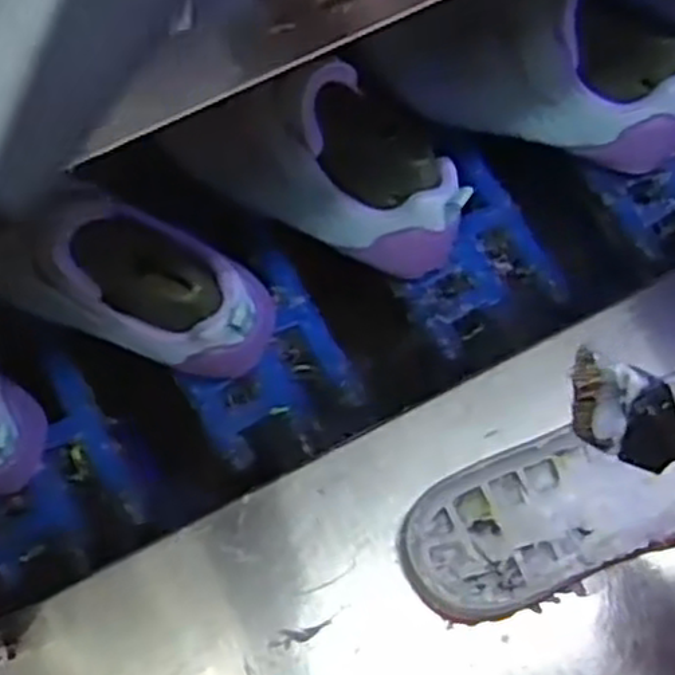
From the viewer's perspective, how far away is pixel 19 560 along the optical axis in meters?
0.52

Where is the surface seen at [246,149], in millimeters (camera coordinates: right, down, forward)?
(-50, -105, 540)

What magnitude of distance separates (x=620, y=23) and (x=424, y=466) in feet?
0.88

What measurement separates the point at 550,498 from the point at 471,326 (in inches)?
5.44

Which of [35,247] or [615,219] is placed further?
[615,219]

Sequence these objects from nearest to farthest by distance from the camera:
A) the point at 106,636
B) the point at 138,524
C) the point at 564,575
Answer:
1. the point at 564,575
2. the point at 106,636
3. the point at 138,524

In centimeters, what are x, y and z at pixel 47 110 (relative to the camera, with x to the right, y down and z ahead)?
(-4.4, -3.4, 15.2)

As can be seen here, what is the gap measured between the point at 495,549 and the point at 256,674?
136 millimetres

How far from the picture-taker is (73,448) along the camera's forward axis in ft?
1.80

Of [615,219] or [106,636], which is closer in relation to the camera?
[106,636]

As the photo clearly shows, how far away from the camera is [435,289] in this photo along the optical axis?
1.803 feet

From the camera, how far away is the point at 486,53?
1.765 ft

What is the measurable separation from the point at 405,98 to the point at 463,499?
26.2 centimetres

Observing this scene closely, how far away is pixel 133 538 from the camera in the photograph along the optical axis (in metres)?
0.52

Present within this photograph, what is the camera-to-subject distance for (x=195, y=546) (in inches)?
18.41

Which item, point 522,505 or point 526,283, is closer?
point 522,505

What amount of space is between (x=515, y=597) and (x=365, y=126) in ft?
0.83

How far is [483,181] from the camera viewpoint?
0.58 m

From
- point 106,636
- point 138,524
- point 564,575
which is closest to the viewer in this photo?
point 564,575

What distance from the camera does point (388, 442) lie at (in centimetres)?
48.0

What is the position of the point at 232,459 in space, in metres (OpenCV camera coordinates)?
(-0.060, 0.071, 0.529)

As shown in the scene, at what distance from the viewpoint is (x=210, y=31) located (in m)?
0.48

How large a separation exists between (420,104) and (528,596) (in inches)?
12.31
